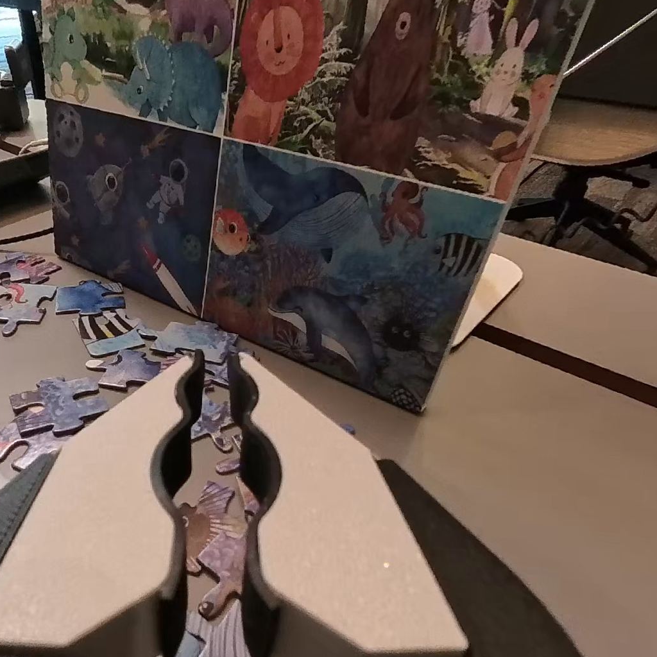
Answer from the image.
Say the depth of the point at column 182, row 557. I need it in cm.
approx. 6.8 centimeters
What is the direct line distance between the point at column 47, row 609 and the point at column 182, row 557 in cm?
approx. 1.9 centimeters
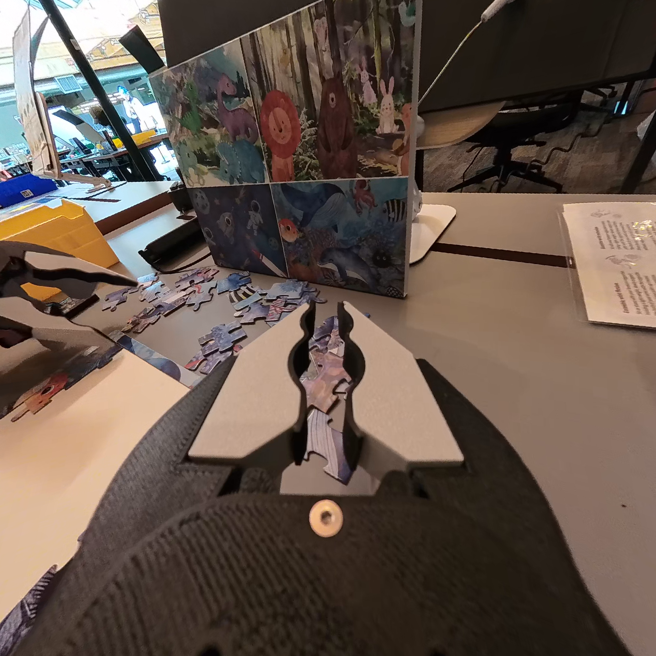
Say the depth of the point at column 544, row 156. I need it in cm.
approx. 224.0 centimeters
What is the direct line distance between the point at column 54, row 14 and the point at column 335, row 449 in cm?
approx. 189.7 centimeters
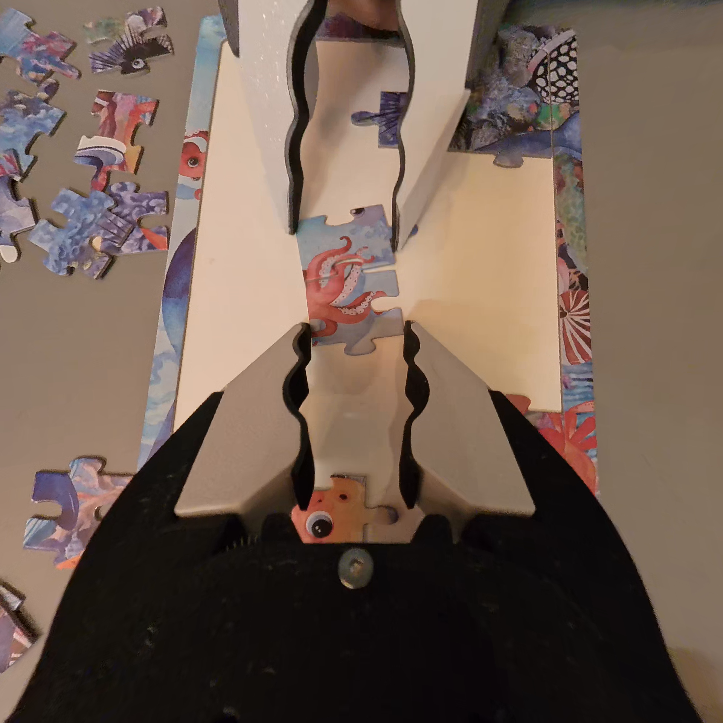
Say the depth of the point at column 55, row 638. I need it in cm.
approx. 4.5 centimeters
What is the direct line distance between the point at column 335, row 502 and the point at column 316, row 228 in cm?
approx. 13.7 centimeters
